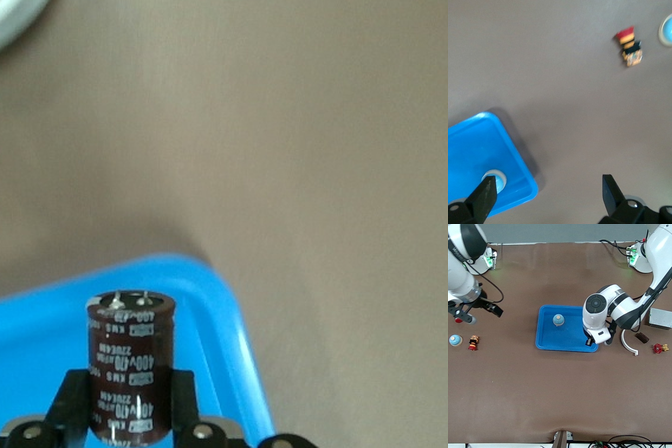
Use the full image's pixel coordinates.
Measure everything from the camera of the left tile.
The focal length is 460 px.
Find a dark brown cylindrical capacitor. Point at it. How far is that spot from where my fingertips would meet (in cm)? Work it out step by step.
Where the fingertips would meet: at (128, 413), depth ≈ 16.4 cm
Dark brown cylindrical capacitor: at (128, 365), depth ≈ 14.7 cm
Forward = object depth − fingertip depth = 14.7 − 16.4 = -1.7 cm
Right of the fingertips ≈ 0.1 cm
Down from the fingertips ≈ -2.2 cm
Straight-line distance = √(forward² + right² + down²) = √((-1.7)² + 0.1² + (-2.2)²) = 2.8 cm
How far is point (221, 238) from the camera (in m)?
0.248
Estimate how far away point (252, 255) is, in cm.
24.8
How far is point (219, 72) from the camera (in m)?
0.242
